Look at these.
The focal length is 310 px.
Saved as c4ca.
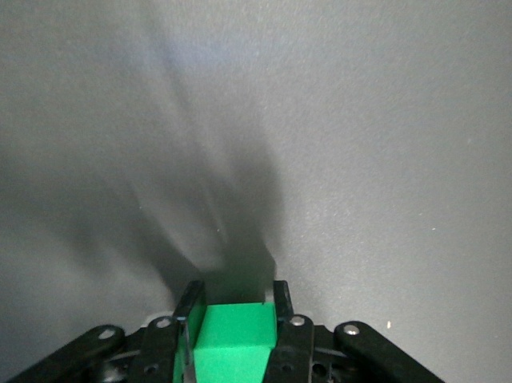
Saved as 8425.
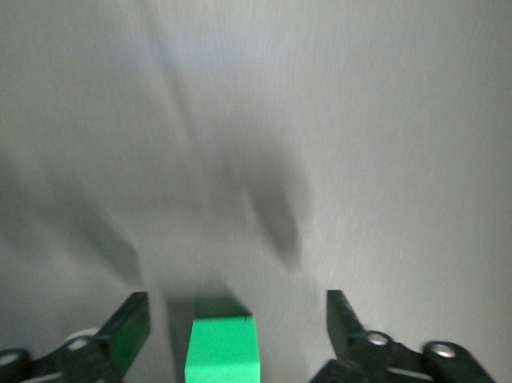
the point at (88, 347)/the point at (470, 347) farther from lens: The point at (470, 347).
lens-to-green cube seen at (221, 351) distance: 15.0cm.
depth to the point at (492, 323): 19.4cm.
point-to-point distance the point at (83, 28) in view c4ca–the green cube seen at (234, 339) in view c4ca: 13.8cm.
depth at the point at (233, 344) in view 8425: 15.4cm.
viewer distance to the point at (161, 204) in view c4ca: 14.6cm.
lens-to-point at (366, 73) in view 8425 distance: 14.8cm.
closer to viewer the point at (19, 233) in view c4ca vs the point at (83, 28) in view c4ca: The point at (83, 28) in view c4ca.
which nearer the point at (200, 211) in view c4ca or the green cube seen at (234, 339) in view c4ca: The green cube seen at (234, 339) in view c4ca.
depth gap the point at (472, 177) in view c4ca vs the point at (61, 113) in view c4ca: 2.8cm.
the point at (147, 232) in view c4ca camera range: 14.9cm.
